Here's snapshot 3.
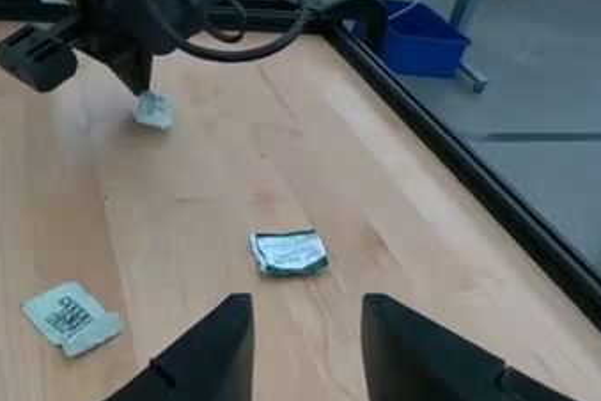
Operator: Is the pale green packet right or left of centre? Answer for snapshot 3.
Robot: left
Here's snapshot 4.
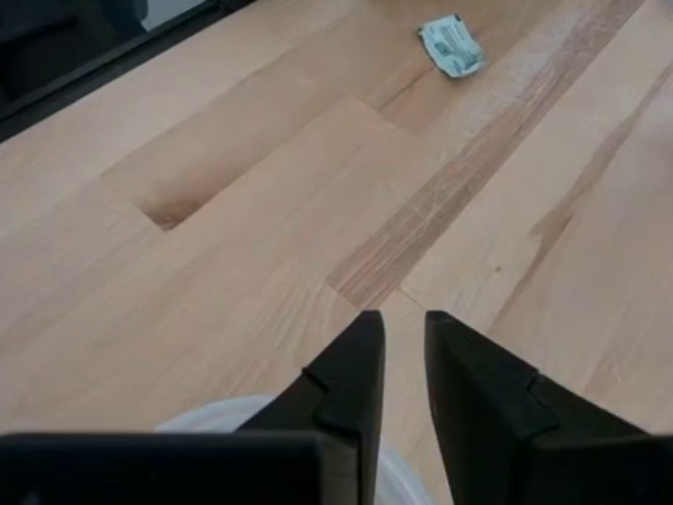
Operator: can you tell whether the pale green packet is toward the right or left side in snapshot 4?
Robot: right
